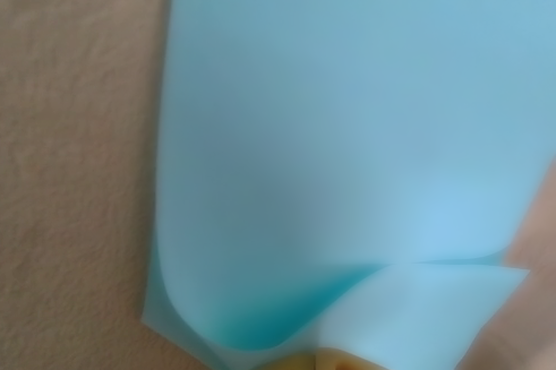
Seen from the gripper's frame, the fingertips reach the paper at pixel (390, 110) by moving 13 mm to the right, 54 mm up and 3 mm forward.
